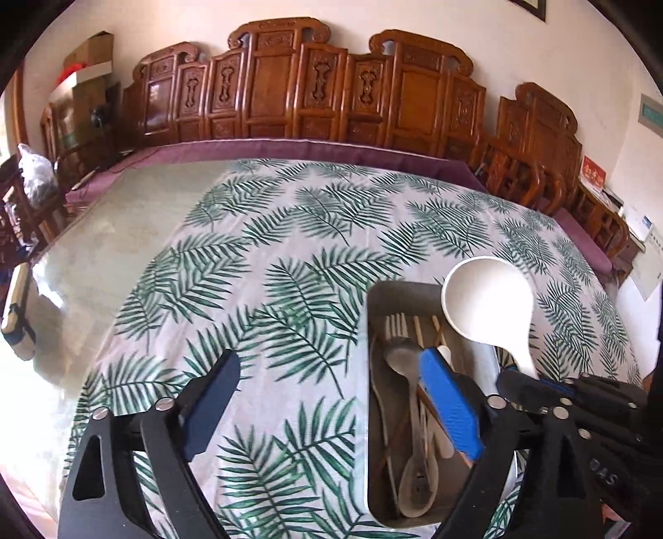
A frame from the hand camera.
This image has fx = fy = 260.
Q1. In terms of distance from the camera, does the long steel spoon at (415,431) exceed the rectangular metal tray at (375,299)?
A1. No.

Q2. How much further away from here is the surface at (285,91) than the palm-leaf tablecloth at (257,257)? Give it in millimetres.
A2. 626 mm.

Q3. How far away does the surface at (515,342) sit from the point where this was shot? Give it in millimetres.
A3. 122 mm.

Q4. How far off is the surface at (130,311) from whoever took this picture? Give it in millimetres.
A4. 241 mm.

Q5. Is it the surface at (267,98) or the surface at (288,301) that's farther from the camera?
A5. The surface at (267,98).

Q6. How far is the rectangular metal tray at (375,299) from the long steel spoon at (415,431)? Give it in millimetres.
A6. 127 mm.

